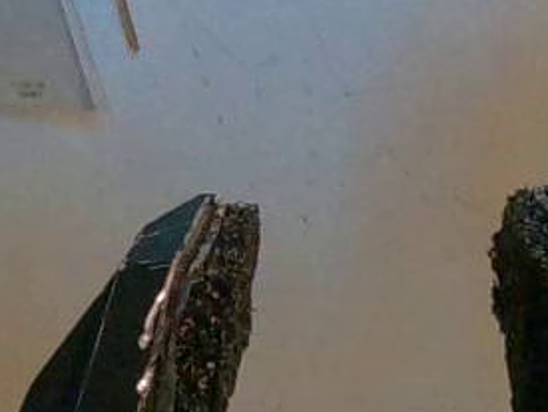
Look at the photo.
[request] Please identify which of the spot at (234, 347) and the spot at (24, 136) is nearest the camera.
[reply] the spot at (234, 347)
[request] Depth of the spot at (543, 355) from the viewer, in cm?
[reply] roughly 9.0cm
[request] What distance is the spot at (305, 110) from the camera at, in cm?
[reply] roughly 32.5cm
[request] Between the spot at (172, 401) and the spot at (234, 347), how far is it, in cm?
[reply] roughly 2.3cm
